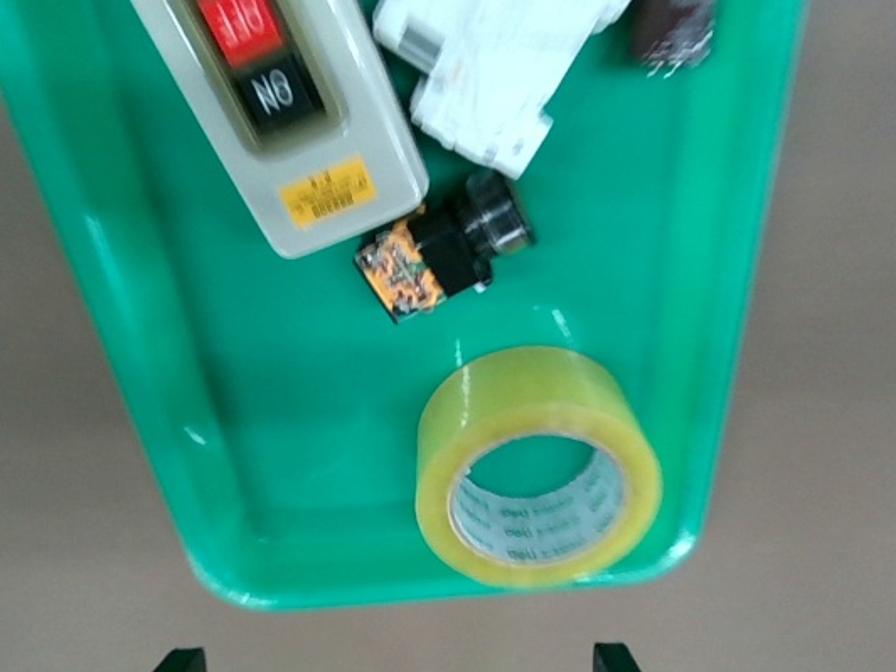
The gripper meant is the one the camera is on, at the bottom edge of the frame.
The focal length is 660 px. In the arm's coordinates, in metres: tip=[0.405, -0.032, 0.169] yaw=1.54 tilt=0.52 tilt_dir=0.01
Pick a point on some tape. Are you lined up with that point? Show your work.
Tape: at (538, 489)
Going straight down, the gripper lands at: (412, 342)
Error right in the picture: about 0.064 m
Error up in the picture: about -0.092 m
Picture right, in the arm's axes = (cos(yaw), sin(yaw)) = (cos(1.54), sin(1.54)) = (0.031, 1.000)
Picture up, in the arm's axes = (-sin(yaw), cos(yaw)) = (-1.000, 0.031)
Move = error right * picture right + error up * picture up = 0.064 * (0.031, 1.000) + (-0.092) * (-1.000, 0.031) = (0.094, 0.061) m
Target = tip + move = (0.405, -0.032) + (0.094, 0.061) = (0.499, 0.029) m
Distance to move = sqrt(0.094^2 + 0.061^2) = 0.112 m
Lined up (within 0.02 m)? 0.112 >= 0.02, so no
